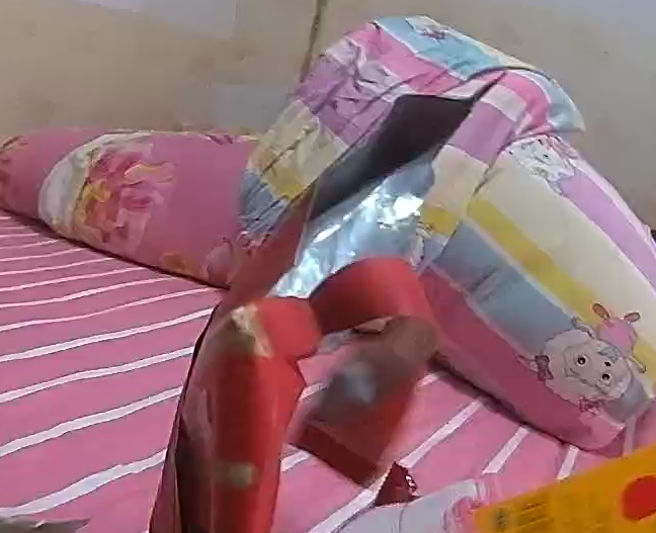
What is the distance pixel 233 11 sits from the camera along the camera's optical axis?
2275 mm

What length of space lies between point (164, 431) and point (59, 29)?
1.574 m

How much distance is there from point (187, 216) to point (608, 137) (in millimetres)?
1385

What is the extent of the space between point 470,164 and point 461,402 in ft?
0.903

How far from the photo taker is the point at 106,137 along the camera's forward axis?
107.0cm

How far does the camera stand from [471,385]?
765mm

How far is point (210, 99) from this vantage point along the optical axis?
7.522 feet

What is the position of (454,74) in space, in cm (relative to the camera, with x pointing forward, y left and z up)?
(75.3, -16.2, 24.5)

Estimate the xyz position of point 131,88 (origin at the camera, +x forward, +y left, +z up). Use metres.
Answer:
(1.948, 0.624, 0.612)

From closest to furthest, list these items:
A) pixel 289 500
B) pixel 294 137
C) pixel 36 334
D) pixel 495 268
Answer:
1. pixel 289 500
2. pixel 36 334
3. pixel 495 268
4. pixel 294 137

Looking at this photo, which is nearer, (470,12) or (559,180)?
(559,180)

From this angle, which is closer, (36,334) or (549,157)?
(36,334)

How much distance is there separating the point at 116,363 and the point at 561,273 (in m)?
0.483

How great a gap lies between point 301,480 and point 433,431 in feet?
0.642

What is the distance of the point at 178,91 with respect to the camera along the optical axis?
2.139 meters

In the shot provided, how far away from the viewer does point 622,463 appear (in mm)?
197

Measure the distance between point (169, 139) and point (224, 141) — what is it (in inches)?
3.71

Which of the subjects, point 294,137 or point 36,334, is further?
point 294,137

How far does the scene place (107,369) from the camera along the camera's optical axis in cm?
55.2

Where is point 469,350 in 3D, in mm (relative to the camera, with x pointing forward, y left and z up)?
(731, -170, -95)

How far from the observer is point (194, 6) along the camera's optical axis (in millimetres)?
2090

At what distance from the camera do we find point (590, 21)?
5.639 ft

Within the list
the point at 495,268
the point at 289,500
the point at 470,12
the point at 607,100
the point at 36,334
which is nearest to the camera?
the point at 289,500
